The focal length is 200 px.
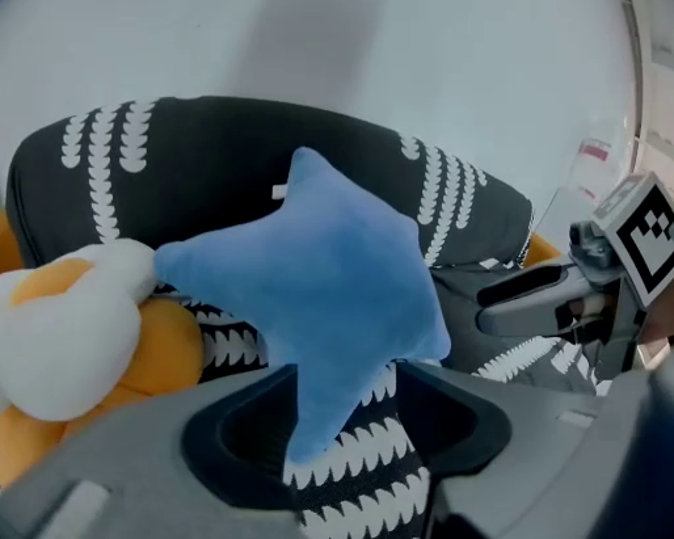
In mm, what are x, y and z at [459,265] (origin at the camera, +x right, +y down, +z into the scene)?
(340, -12, 497)

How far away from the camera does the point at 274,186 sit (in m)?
0.274

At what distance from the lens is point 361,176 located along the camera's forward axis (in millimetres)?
314

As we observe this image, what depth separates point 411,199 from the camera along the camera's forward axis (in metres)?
0.362

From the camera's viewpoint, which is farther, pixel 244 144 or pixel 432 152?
pixel 432 152

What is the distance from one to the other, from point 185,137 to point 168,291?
236 mm

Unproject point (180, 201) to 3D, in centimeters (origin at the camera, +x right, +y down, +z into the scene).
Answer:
(-22.4, -9.7, 23.7)

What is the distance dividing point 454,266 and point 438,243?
0.113 m

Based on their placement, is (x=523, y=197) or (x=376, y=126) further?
(x=523, y=197)

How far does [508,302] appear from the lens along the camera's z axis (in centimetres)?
13.3

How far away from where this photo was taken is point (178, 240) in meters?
0.259

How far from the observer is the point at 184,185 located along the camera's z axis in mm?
231

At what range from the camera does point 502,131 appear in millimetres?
401

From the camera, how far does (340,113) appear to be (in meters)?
0.286

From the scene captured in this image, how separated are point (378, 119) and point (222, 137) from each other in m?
0.276

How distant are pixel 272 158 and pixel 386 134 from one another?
0.676 ft

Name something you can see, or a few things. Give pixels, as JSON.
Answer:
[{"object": "star", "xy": [320, 291]}]

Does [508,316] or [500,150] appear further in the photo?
[500,150]
